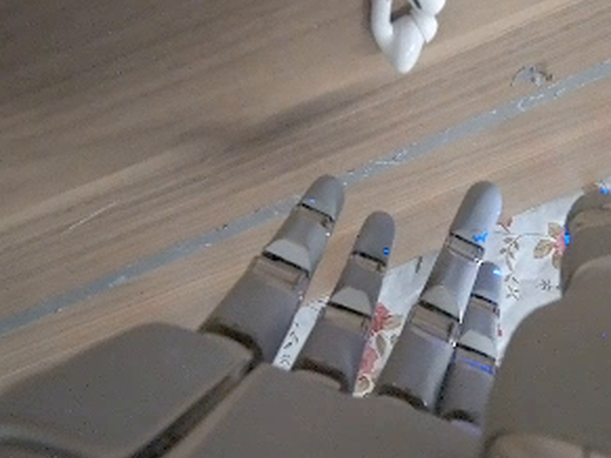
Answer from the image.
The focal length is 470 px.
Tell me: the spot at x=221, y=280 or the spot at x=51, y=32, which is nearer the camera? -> Should be the spot at x=51, y=32.
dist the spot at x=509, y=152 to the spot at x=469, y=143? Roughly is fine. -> approx 56 millimeters
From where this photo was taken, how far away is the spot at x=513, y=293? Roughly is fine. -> Roughly 501 millimeters.
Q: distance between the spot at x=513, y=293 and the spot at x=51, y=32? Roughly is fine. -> approx 473 millimeters
